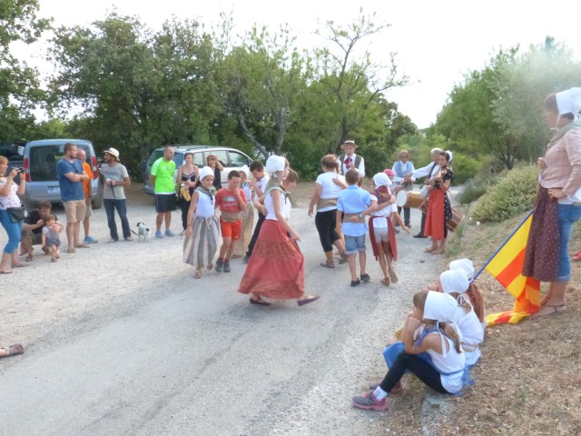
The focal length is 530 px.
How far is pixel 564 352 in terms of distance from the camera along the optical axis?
167 inches

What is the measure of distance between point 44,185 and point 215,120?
11279mm

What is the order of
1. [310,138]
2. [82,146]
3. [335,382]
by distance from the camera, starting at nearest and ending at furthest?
[335,382], [82,146], [310,138]

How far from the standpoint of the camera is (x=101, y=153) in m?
20.0

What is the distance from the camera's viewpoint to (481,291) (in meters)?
6.61

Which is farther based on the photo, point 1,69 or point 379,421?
point 1,69

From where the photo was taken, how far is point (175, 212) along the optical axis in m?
14.7

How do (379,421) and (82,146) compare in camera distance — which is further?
(82,146)

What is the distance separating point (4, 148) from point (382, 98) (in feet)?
57.5

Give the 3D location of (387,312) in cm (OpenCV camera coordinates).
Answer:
(115, 113, 633)

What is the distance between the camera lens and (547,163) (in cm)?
492

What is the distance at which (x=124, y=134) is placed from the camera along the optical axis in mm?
17969

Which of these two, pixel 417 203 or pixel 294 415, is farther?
pixel 417 203

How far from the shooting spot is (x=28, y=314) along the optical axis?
6332 mm

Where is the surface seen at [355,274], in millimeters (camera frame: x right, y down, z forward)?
(898, 785, 7367)

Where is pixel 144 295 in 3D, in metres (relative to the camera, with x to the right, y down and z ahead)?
(-1.93, 1.03, 7.06)

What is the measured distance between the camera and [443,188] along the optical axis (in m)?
9.07

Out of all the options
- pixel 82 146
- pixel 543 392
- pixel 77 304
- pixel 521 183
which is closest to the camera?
pixel 543 392

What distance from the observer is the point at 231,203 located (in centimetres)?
824

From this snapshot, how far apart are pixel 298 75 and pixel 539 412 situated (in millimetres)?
20577

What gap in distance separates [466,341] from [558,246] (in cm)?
130

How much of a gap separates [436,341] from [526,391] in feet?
2.37

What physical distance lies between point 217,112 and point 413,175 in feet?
36.1
